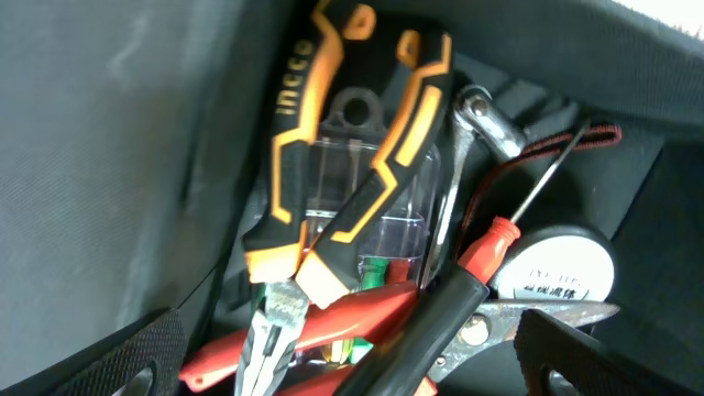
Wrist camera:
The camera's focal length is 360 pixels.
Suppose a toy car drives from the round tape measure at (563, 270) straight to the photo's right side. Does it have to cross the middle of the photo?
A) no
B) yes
A) no
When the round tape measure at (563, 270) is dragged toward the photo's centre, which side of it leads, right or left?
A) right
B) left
B) left
